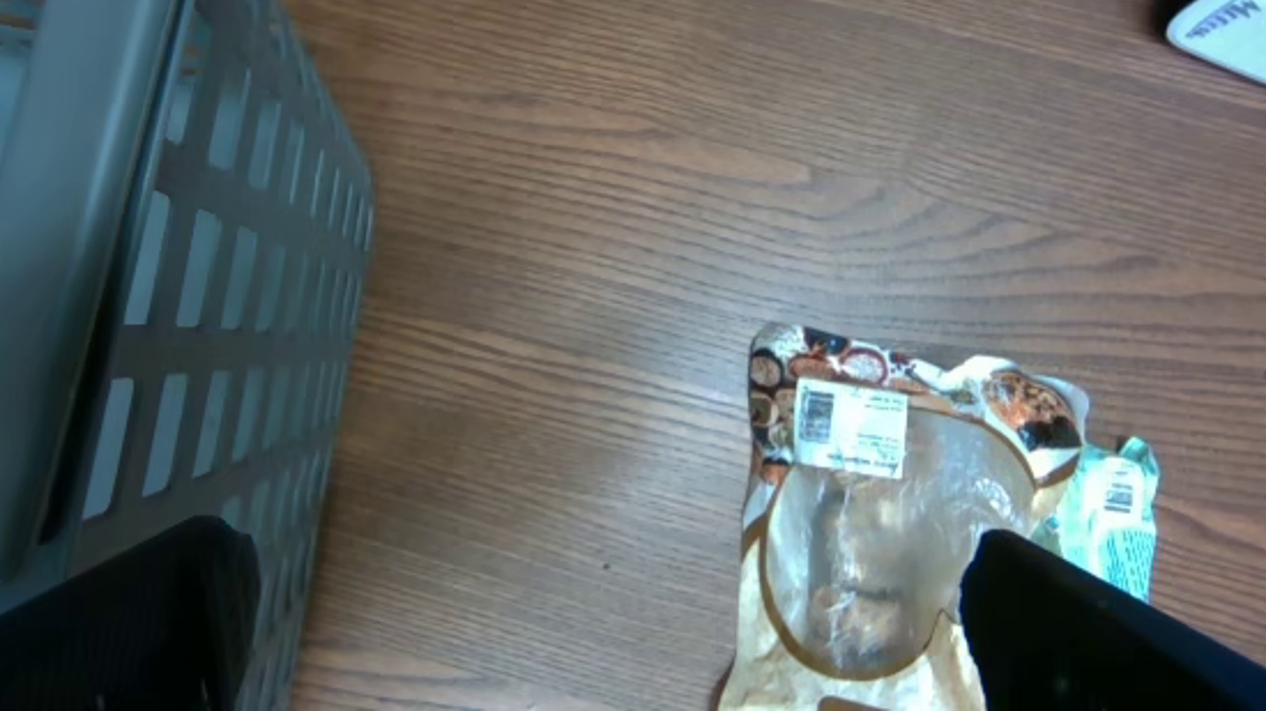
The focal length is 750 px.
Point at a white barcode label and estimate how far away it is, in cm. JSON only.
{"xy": [848, 415], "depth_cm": 33.9}
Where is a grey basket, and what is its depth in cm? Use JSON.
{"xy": [118, 178], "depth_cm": 10.6}
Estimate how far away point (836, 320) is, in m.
0.378
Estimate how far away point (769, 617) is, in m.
0.357
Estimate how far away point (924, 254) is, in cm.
38.1
